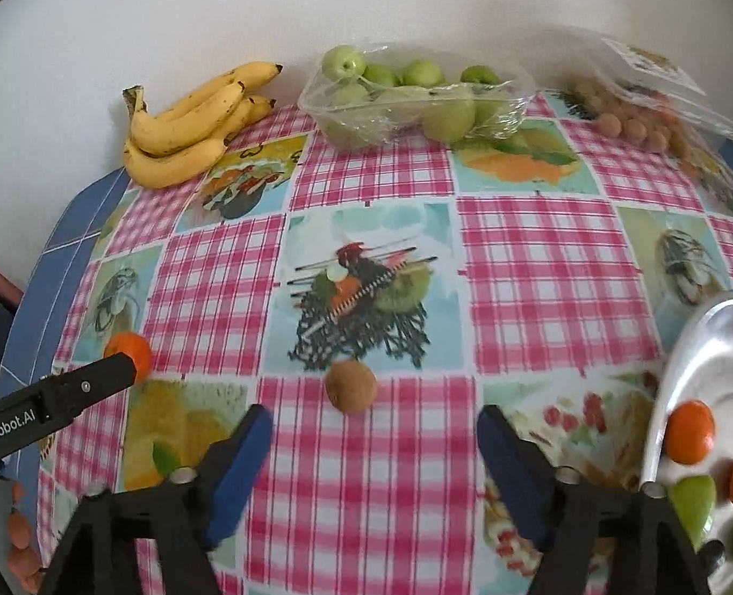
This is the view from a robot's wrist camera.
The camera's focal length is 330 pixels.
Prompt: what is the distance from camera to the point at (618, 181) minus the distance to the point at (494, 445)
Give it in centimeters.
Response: 10.7 centimetres

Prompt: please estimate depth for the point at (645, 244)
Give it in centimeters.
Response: 16.7 centimetres

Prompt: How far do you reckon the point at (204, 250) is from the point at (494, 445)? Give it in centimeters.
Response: 24.2 centimetres

